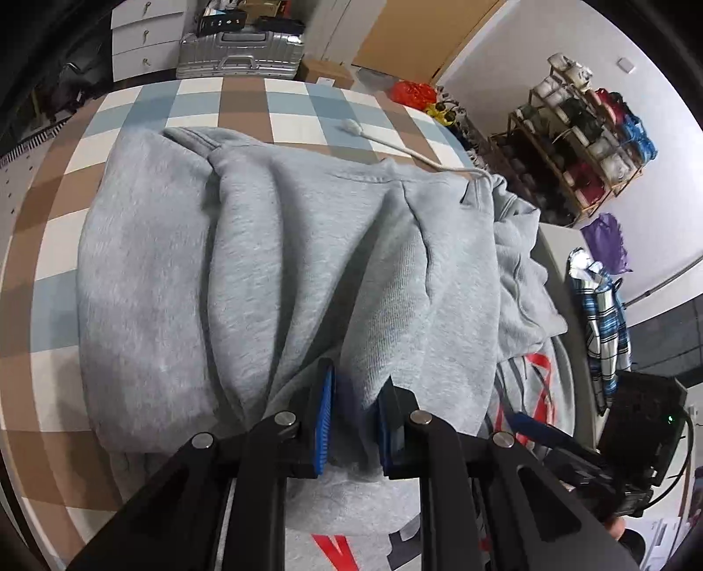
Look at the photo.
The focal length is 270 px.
What distance separates the spot at column 211, row 242 from the spot at column 528, row 167, in cm?
150.6
Say the depth of the spot at column 198, row 259. (Unit: cm)
14.0
Verify: the spot at column 528, row 167 has smaller depth from the camera than the spot at column 349, row 355. Reply YES or NO.
NO.
How far apart are the spot at column 198, row 259 and the spot at column 519, row 131 in real space, point to point, in cm?
162.8
Quick one: depth of the spot at column 519, row 131, in cm?
105.1
